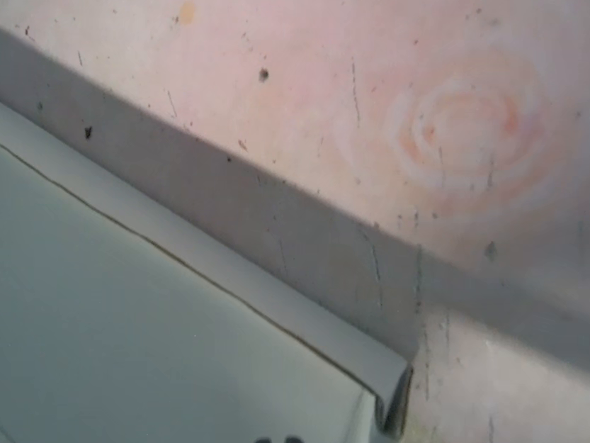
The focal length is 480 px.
Find the depth of point (474, 321). Answer: Around 12.5 cm.
What's the distance from my viewpoint to point (237, 410)? Answer: Around 15.7 cm.
I'd like to know the distance between point (301, 210) and point (237, 410). Answer: Around 6.5 cm.
How far is point (474, 321) from point (268, 377)? Answer: Around 6.2 cm.
